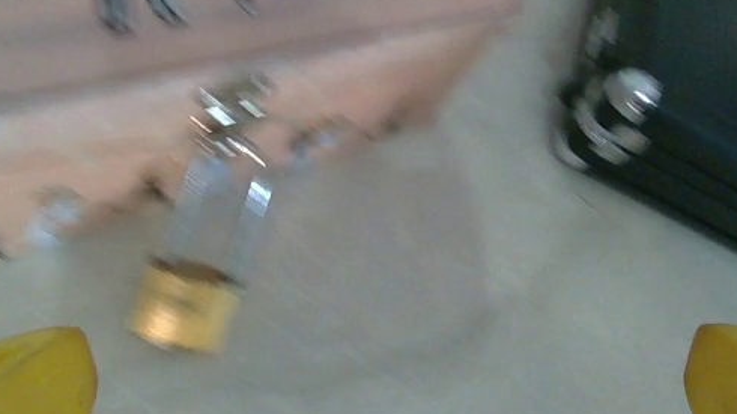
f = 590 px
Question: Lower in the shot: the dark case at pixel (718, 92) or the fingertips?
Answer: the fingertips

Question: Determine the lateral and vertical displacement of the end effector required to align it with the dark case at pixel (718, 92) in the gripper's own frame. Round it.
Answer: right by 0.15 meters, down by 0.03 meters

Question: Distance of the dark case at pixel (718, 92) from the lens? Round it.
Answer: 0.27 meters

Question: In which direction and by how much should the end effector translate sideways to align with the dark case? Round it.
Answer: right by 0.15 meters

